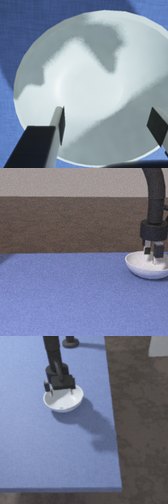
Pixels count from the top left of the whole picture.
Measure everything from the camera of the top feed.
forward reach from the fingertips to the bowl: 1.7 in.
